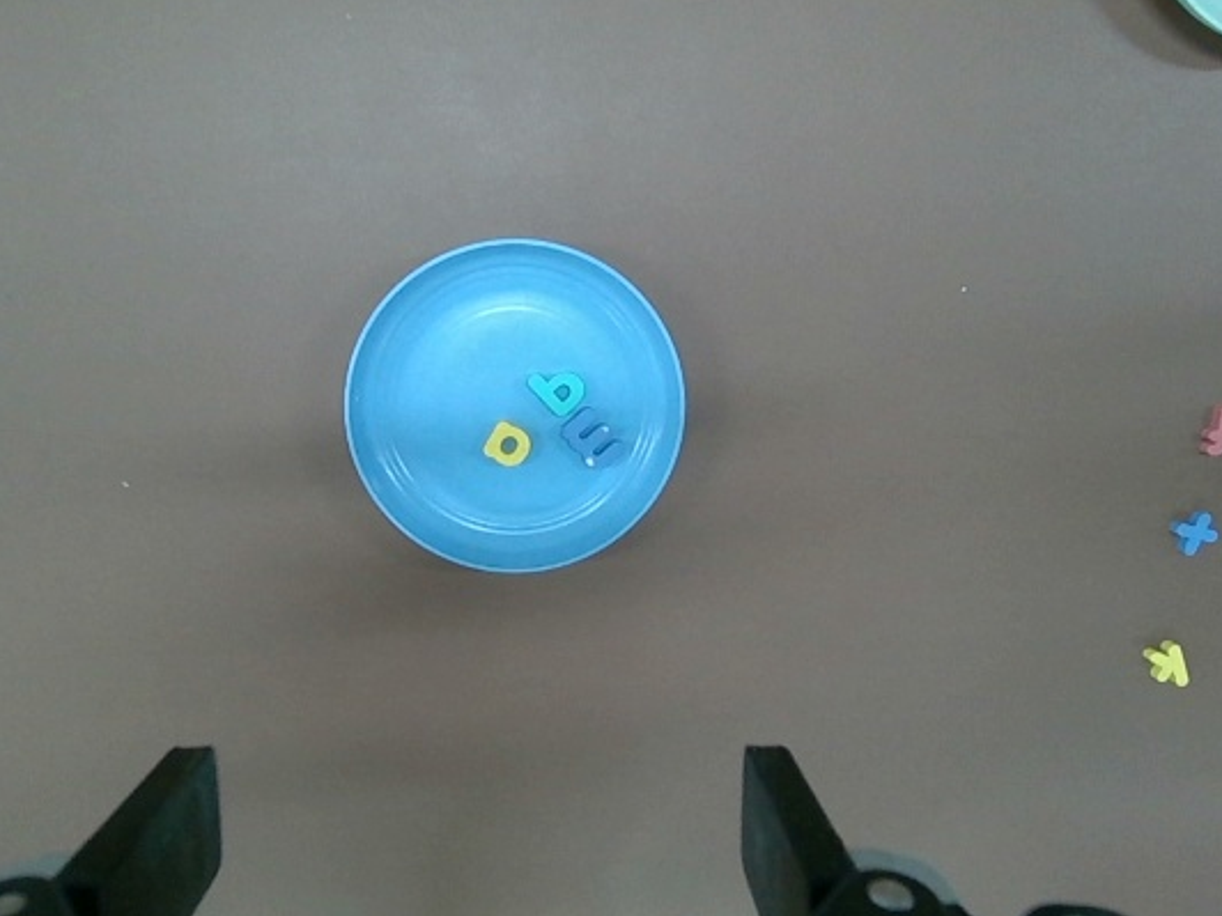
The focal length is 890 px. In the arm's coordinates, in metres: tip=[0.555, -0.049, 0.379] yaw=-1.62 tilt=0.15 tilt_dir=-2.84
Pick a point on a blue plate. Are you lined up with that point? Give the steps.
Blue plate: at (515, 391)
Where the gripper would land: (489, 389)
Error right in the picture ≈ 0.016 m
Error up in the picture ≈ -0.001 m
Picture right, in the arm's axes = (cos(yaw), sin(yaw)) = (cos(-1.62), sin(-1.62)) = (-0.049, -0.999)
Picture up, in the arm's axes = (-sin(yaw), cos(yaw)) = (0.999, -0.049)
Move = error right · picture right + error up · picture up = 0.016 · (-0.049, -0.999) + (-0.001) · (0.999, -0.049) = (-0.002, -0.016) m
New position = tip + move = (0.555, -0.049) + (-0.002, -0.016) = (0.553, -0.065) m
Distance to move = √((-0.002)² + (-0.016)²) = 0.016 m
Lined up (within 0.02 m)? 0.016 < 0.02, so yes
